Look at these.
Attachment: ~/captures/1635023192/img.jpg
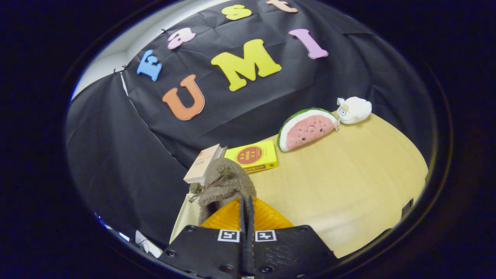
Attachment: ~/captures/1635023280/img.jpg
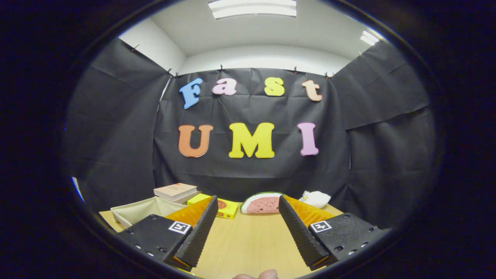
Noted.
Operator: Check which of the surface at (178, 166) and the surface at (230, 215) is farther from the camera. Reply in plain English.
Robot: I'd go with the surface at (178, 166).
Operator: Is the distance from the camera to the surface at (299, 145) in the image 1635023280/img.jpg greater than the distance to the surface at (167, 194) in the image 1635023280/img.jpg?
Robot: Yes
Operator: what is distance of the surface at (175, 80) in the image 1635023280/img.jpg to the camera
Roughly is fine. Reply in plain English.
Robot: The depth is 42 inches.
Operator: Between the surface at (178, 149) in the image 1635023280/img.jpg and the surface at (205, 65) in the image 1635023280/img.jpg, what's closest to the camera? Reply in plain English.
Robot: It looks like the surface at (178, 149) in the image 1635023280/img.jpg is nearer.
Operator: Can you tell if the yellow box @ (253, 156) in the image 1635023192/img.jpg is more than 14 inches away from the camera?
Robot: Yes
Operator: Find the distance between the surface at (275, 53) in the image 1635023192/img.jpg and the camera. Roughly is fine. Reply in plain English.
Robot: I'd say 22 inches.
